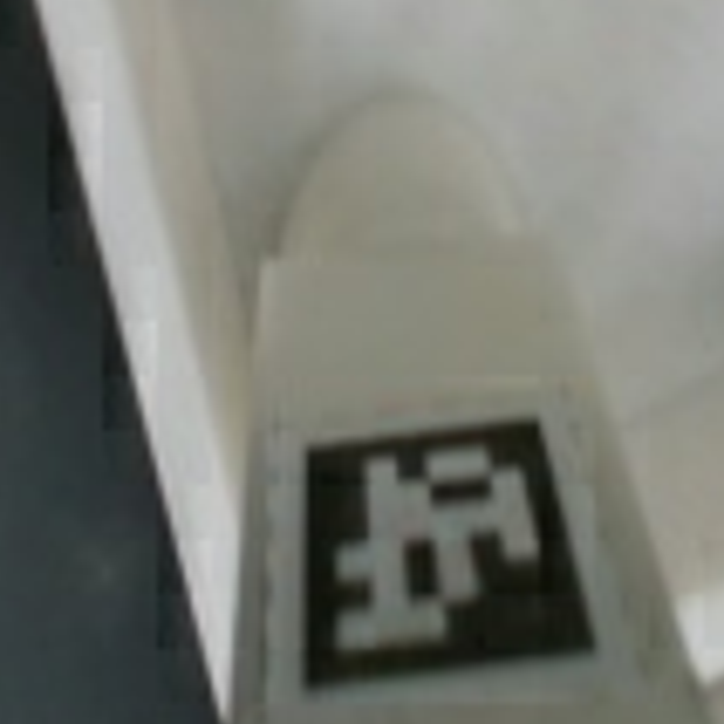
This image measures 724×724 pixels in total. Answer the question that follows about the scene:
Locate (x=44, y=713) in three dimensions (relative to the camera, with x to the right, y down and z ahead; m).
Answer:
(-0.047, 0.029, 0.162)

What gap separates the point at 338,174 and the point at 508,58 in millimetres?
24

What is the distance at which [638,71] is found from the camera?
13.8cm

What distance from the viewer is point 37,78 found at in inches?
5.44

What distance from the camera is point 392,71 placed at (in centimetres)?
13.7

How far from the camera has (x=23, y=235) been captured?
0.143 m

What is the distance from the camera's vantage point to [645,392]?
0.139m

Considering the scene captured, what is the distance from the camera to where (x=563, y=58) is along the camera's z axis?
137mm

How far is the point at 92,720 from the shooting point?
162 mm

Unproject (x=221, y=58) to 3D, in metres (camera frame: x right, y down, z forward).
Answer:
(-0.018, -0.022, 0.135)

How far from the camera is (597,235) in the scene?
0.143 metres

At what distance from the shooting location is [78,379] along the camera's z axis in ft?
0.487

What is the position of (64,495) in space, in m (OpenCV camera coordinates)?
(-0.042, 0.010, 0.153)
